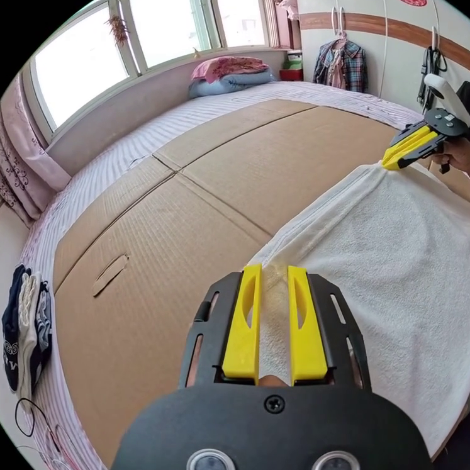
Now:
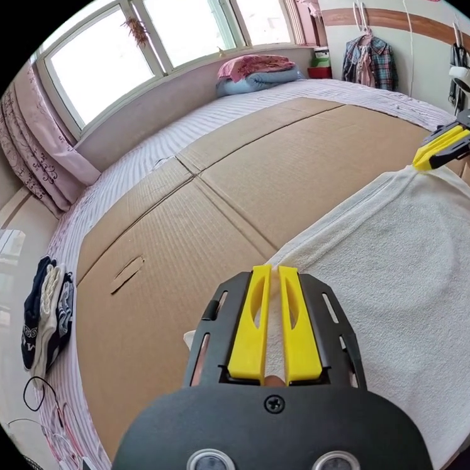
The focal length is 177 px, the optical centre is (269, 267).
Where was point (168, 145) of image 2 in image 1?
[143, 145]
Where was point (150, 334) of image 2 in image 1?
[144, 332]
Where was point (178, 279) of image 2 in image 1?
[170, 271]
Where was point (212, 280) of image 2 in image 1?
[208, 268]
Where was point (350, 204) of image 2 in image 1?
[333, 193]
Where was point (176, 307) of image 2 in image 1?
[171, 300]
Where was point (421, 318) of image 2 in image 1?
[408, 285]
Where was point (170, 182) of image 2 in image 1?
[150, 180]
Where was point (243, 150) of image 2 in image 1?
[223, 147]
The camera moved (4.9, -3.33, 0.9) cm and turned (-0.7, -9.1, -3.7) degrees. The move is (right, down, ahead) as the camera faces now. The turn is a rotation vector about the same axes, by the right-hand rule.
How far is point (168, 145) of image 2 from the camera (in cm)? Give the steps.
Match in image 1: (143, 145)
Lens distortion: too large to triangulate
Depth by eye ≈ 99.1 cm
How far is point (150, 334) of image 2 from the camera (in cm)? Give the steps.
Match in image 1: (144, 332)
Lens distortion: too large to triangulate
Depth by eye ≈ 31.3 cm
